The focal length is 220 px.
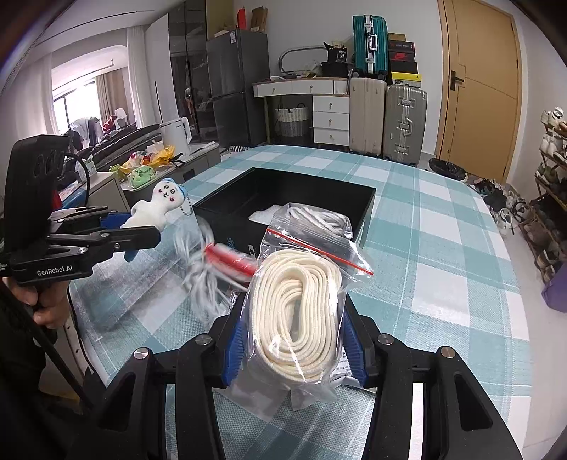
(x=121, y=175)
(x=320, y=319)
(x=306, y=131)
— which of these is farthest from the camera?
(x=306, y=131)

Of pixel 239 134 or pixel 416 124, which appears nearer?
pixel 416 124

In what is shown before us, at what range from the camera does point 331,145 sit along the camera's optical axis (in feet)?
6.162

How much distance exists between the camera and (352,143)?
1736 millimetres

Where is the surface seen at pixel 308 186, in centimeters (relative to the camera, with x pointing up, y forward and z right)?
(7.6, 27.1, 1.8)

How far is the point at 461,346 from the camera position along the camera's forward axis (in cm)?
14.9

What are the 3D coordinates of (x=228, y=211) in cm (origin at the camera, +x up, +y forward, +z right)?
(4.5, 27.5, -8.7)

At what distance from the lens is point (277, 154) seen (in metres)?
0.570

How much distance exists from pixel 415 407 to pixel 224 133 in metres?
2.714

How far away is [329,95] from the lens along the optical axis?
60.71 inches

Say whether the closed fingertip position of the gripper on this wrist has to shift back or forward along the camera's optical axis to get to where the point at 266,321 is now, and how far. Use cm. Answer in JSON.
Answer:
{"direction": "back", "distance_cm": 3.4}

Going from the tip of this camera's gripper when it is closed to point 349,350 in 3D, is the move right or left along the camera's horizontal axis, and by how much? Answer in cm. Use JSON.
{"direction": "right", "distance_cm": 2.3}

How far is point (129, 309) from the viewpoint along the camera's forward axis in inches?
7.78

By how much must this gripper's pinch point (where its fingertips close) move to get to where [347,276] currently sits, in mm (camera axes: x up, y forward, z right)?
(17, 6, 33)

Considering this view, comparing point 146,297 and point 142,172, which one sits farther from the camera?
point 142,172

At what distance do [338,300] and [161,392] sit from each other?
0.093 meters

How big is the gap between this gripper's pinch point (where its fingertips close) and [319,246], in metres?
0.039

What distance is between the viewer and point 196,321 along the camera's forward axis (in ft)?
0.632

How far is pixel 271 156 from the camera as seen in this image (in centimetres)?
56.1

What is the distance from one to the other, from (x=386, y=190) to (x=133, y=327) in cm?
45.7

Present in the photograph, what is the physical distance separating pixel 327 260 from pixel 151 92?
3.831m

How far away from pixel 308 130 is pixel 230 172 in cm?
178.0

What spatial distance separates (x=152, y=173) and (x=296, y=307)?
0.997 meters

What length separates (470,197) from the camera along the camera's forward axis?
1.232ft

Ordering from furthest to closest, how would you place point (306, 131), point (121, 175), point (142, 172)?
1. point (306, 131)
2. point (121, 175)
3. point (142, 172)

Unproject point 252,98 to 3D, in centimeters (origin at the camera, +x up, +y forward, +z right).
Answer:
(154.7, 187.6, -43.7)

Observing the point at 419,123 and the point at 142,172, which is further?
the point at 419,123
